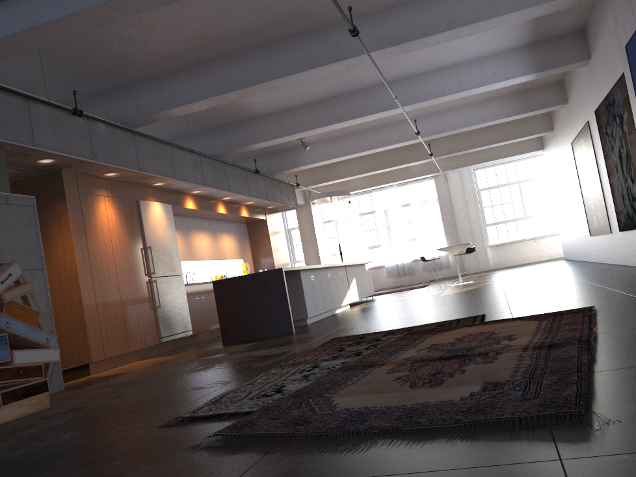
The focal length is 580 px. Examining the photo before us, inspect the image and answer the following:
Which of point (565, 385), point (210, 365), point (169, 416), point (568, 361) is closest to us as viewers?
point (565, 385)

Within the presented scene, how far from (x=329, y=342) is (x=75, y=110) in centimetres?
429

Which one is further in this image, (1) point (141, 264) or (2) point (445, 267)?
(2) point (445, 267)

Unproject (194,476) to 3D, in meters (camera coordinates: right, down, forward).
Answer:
(-0.47, 0.91, 2.21)

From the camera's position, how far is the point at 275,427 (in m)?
2.63

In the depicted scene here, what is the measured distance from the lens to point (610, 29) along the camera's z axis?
7899 mm

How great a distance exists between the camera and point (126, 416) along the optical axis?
12.6 ft

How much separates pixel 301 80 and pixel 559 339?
5.64m

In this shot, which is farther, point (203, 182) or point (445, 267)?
point (445, 267)

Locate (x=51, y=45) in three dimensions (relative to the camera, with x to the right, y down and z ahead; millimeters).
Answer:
(-3144, -2278, 6945)

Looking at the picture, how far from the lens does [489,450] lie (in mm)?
1869

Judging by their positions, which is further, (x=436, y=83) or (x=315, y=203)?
(x=315, y=203)

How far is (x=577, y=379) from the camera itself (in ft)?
7.89

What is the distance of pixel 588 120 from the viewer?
1043 cm

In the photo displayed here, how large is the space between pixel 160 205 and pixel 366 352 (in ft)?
19.9

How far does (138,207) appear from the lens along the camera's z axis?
9205mm

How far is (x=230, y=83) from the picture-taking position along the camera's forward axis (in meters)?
8.08

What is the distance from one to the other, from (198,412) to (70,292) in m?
4.96

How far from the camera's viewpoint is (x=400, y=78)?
405 inches

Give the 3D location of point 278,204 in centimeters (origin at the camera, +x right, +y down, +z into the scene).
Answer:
(-97, -83, 1412)

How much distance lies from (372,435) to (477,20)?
20.4 ft

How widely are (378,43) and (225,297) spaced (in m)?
4.22

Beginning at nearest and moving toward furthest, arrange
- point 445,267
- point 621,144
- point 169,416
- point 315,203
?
point 169,416, point 621,144, point 315,203, point 445,267
